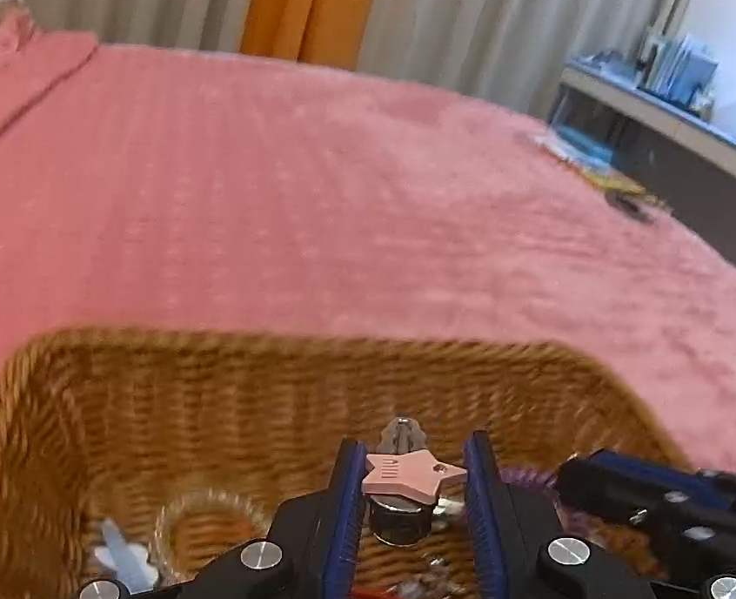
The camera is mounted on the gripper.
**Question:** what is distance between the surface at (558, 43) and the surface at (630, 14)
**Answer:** ~40.2 centimetres

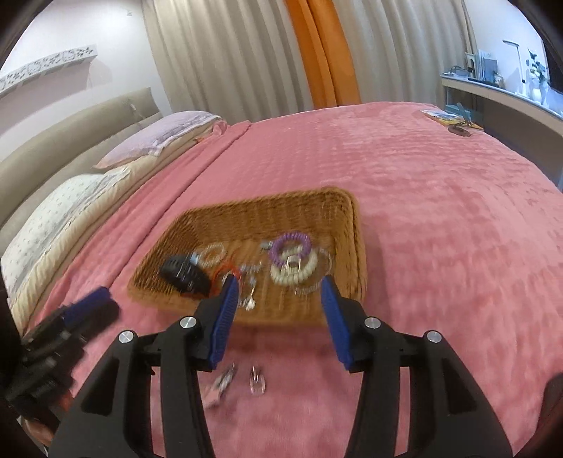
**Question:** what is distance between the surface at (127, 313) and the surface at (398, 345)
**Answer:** ~36.8 centimetres

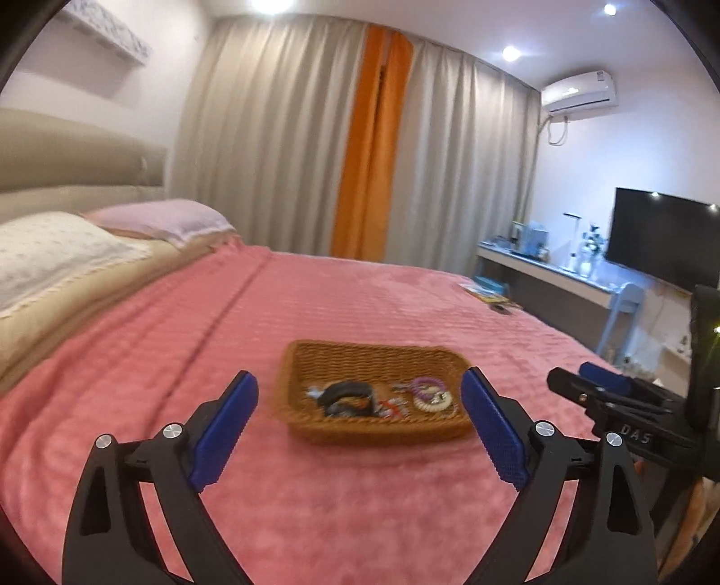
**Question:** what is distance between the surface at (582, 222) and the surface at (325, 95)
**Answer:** ~219.5 centimetres

